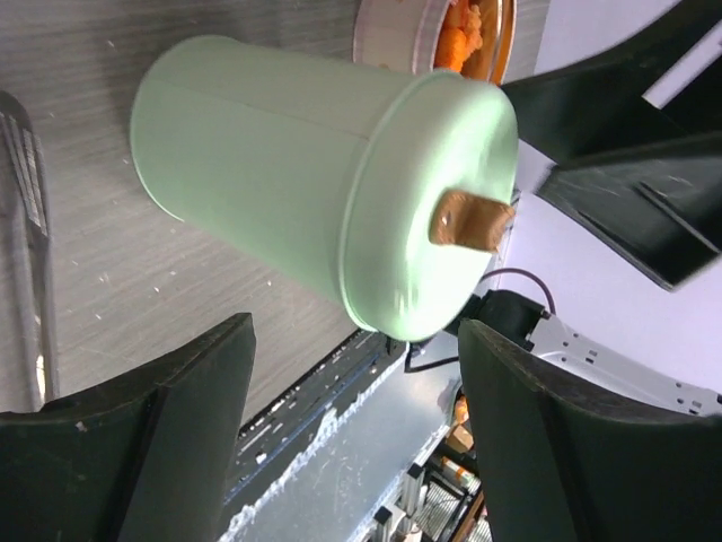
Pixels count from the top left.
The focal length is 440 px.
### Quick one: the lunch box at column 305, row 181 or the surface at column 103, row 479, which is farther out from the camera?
lunch box at column 305, row 181

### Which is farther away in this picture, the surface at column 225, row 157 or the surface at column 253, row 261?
surface at column 253, row 261

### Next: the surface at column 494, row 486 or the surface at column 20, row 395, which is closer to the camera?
surface at column 494, row 486

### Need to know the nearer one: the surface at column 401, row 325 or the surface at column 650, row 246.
surface at column 401, row 325

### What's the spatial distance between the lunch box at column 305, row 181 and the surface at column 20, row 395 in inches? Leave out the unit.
7.6

